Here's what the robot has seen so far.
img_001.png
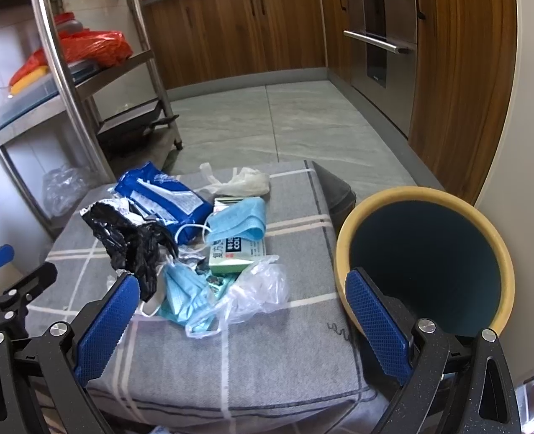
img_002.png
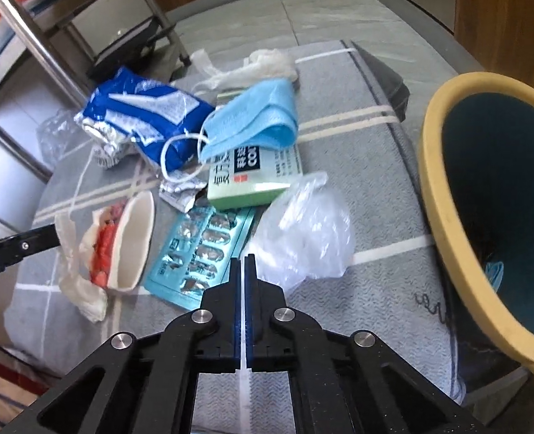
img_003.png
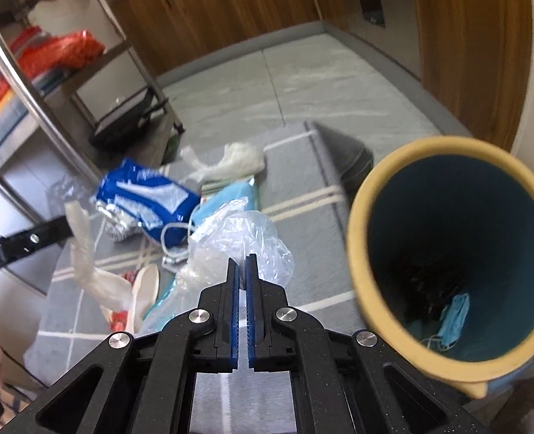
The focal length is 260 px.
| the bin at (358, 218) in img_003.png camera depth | 22 centimetres |
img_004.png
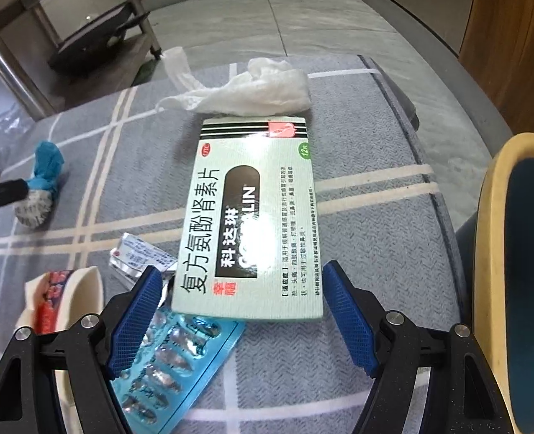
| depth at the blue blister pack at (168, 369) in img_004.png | 11 centimetres |
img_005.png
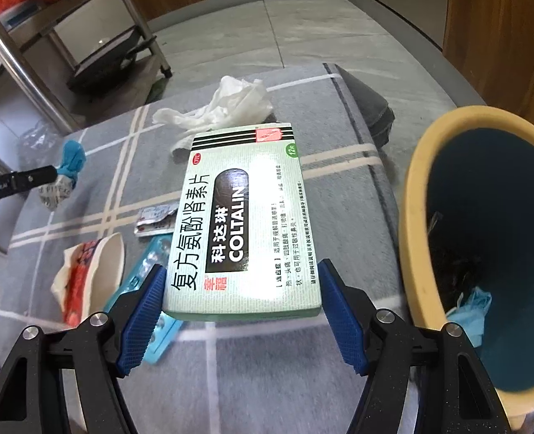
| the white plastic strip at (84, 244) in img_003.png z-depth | 15 centimetres |
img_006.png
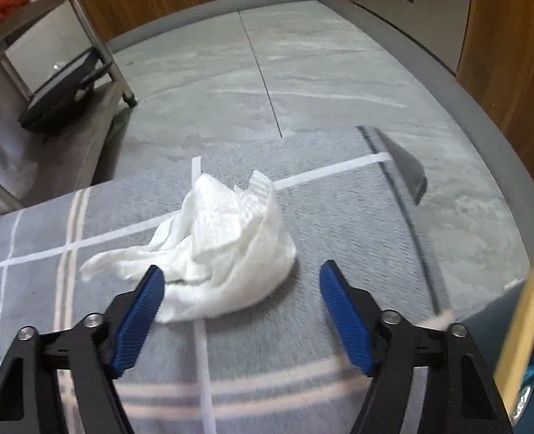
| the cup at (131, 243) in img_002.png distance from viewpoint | 19 centimetres |
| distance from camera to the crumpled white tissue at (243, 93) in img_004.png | 15 centimetres |
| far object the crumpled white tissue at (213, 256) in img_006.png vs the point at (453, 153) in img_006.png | the point at (453, 153) in img_006.png |
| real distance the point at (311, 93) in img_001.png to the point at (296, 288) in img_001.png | 138 centimetres |
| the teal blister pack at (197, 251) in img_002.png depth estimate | 18 centimetres |
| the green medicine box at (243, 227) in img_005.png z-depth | 12 centimetres |
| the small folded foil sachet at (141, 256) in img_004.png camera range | 14 centimetres |
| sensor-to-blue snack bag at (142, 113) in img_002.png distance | 23 centimetres |
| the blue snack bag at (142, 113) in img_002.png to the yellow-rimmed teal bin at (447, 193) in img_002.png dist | 28 centimetres |
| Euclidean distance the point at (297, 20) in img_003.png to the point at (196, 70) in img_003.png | 73 centimetres |
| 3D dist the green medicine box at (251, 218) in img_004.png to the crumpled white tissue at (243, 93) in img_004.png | 8 centimetres |
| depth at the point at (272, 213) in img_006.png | 12 centimetres |
